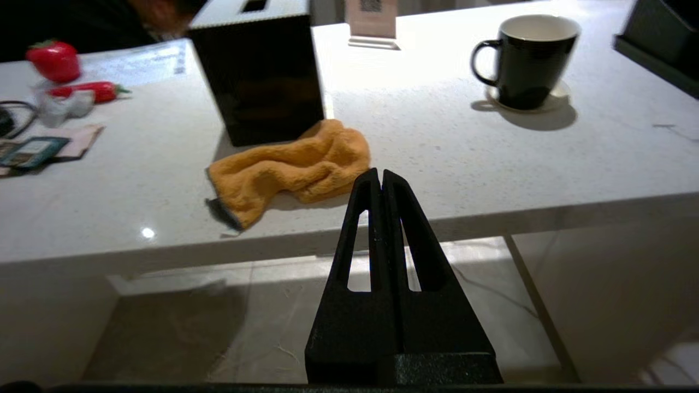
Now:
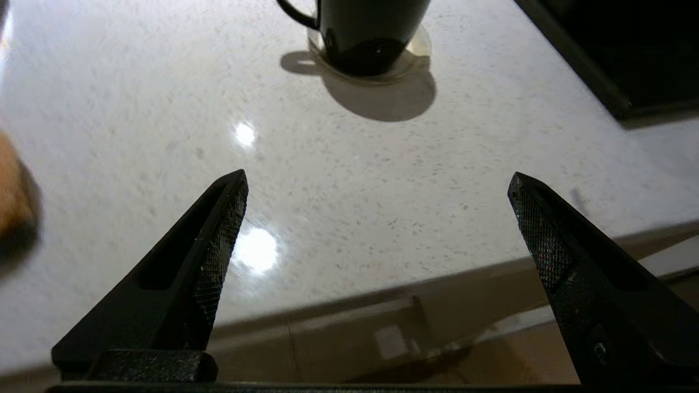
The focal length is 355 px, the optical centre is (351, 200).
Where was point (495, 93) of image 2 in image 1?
[623, 112]
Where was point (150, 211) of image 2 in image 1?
[420, 171]
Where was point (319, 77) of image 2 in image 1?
[496, 112]
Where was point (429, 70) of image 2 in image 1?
[569, 104]
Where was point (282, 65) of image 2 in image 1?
[472, 108]
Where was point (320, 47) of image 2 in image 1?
[494, 96]
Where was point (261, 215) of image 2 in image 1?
[479, 173]
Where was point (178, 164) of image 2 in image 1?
[428, 152]
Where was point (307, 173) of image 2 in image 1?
[500, 155]
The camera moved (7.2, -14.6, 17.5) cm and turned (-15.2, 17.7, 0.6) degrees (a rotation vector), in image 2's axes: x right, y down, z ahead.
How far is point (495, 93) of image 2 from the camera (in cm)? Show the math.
Match in image 1: (623, 112)
Lens distortion: small
With the camera's turn undone = (623, 112) rotated by (15.2, -17.7, -0.6) degrees = (494, 25)
Disparity in y = 25 - 93 = -68 px
Pixels from centre = 25 - 200 = -175 px
Depth = (focal length × move down - pixels from centre × move ahead) / disparity = (355 × (-14.6) - (-175) × 17.5) / (-68) = (-5183 - (-3062.5)) / (-68) = -2120.5 / (-68) = 31.2 cm
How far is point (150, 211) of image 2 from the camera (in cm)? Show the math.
Match in image 1: (420, 171)
Lens distortion: small
With the camera's turn undone = (420, 171) rotated by (15.2, -17.7, -0.6) degrees = (309, 72)
Disparity in x = 309 - 150 = 159 px
Pixels from centre = 309 - 351 = -42 px
Depth = (focal length × move right - pixels from centre × move ahead) / disparity = (355 × 7.2 - (-42) × 17.5) / 159 = (2556 - (-735)) / 159 = 3291 / 159 = 20.7 cm
